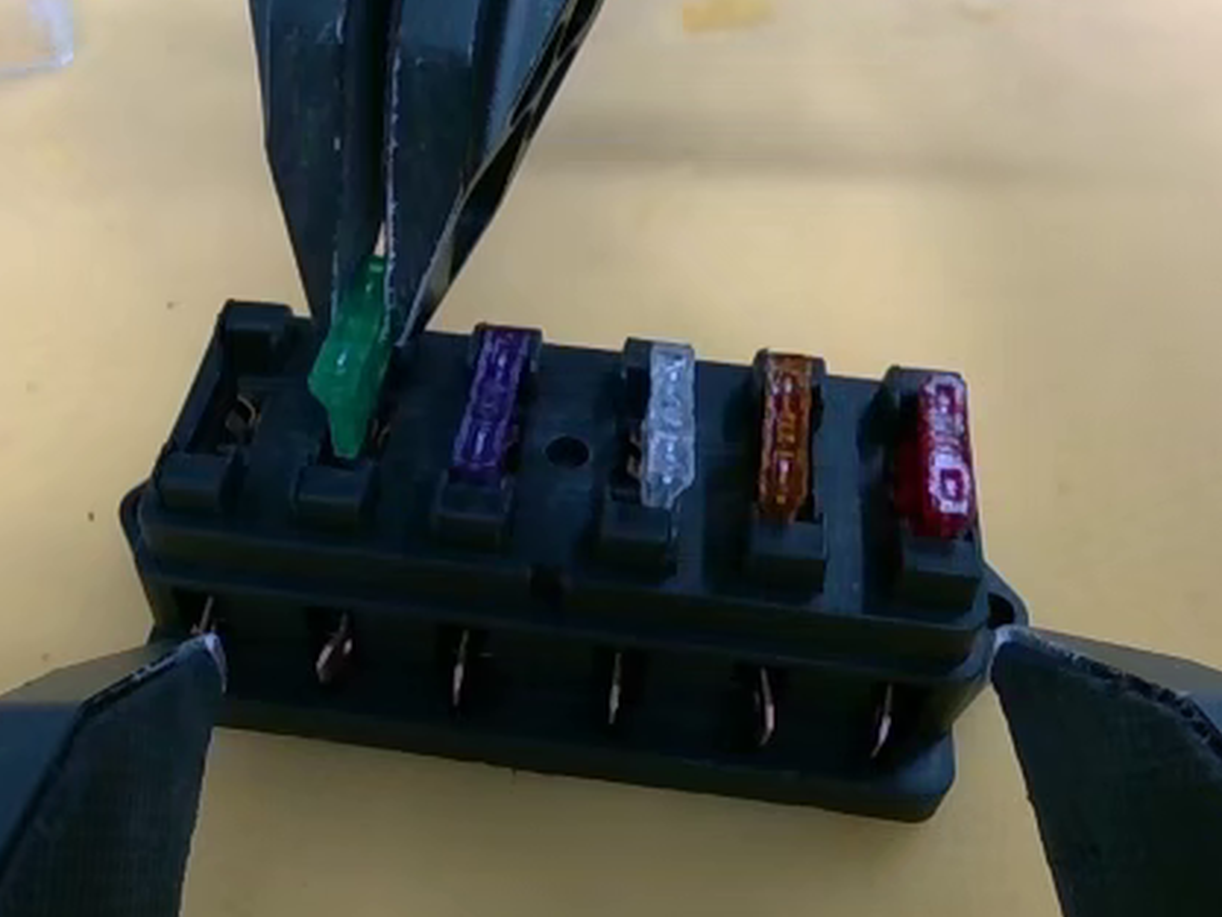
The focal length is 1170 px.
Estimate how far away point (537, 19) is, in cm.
10.9
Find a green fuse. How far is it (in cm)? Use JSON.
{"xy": [350, 370], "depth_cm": 12.2}
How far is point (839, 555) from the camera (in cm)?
12.3
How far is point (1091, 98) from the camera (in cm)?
21.7
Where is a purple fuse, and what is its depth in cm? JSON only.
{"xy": [490, 420], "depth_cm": 12.4}
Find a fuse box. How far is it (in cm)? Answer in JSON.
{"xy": [643, 561], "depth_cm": 12.0}
